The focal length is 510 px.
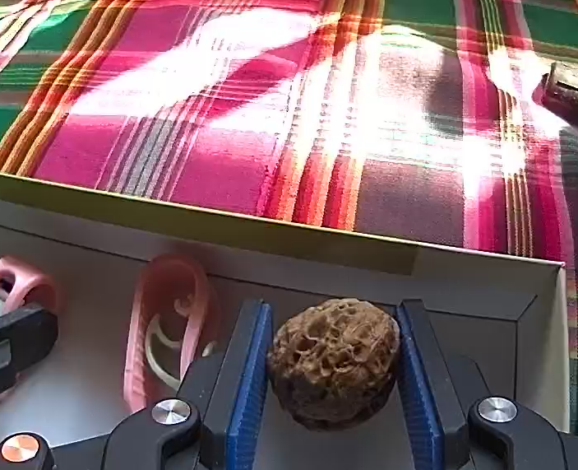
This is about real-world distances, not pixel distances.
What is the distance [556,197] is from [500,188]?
0.070ft

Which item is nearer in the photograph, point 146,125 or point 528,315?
point 528,315

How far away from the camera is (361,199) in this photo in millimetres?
168

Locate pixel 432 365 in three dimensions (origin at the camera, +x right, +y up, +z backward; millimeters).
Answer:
(27, -25, -92)

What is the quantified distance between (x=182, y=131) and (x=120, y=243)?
58 mm

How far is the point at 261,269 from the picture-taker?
0.143 metres

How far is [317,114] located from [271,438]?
11.9 cm

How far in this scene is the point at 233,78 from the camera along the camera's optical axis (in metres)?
0.206

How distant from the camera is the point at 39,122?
0.664 ft

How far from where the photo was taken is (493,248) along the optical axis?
0.154 m

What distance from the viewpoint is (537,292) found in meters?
0.121

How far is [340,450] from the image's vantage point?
0.410 feet

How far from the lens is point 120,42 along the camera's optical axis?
8.96 inches

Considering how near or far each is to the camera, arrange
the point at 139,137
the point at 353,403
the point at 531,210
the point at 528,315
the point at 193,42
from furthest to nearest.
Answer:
the point at 193,42 > the point at 139,137 > the point at 531,210 > the point at 528,315 > the point at 353,403

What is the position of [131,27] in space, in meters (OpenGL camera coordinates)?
(-0.082, 0.103, -0.232)

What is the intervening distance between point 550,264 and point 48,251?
15.6 centimetres

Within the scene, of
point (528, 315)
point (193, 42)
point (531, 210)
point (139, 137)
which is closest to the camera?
point (528, 315)

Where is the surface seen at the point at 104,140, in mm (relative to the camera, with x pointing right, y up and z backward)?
(-75, 37, -191)

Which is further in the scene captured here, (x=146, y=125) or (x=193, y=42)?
(x=193, y=42)

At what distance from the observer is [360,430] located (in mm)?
127

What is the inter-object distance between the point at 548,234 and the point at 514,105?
60 millimetres

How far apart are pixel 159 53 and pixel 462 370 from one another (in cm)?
19.3

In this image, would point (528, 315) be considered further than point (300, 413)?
Yes
